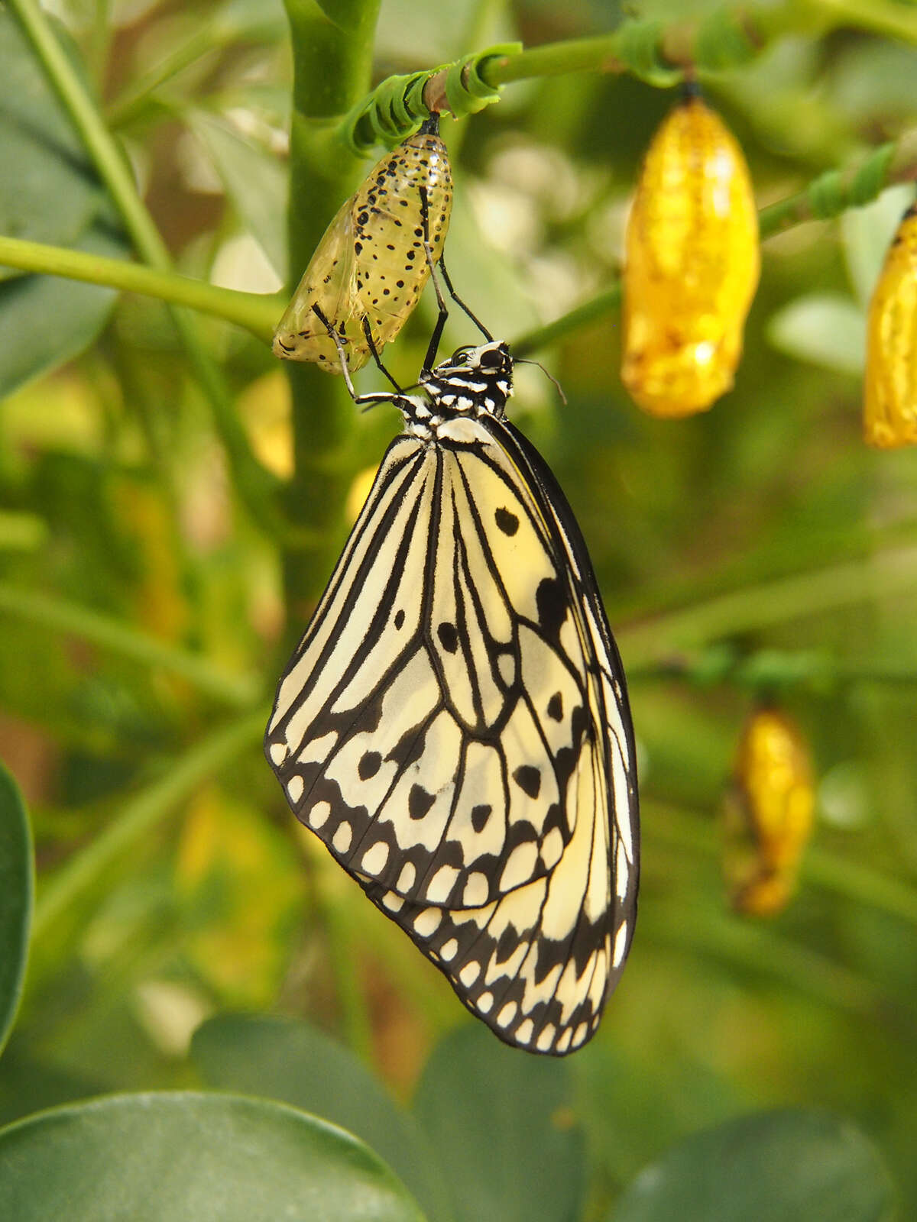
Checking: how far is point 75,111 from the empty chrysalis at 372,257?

A straight line from point 75,111 to the empty chrysalis at 372,257 would be 2.4 inches long.

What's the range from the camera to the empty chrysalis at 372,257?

Seen from the camera, the empty chrysalis at 372,257 lies at a depth of 6.3 inches.

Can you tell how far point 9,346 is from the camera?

The camera is separated from point 9,346 by 7.8 inches.

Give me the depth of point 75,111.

The depth of point 75,111 is 7.8 inches.

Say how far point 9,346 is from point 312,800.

The estimated distance from point 312,800 to point 9,346 is 2.6 inches.

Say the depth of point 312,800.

The depth of point 312,800 is 7.7 inches.

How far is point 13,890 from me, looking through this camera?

Point 13,890 lies at roughly 7.2 inches from the camera.

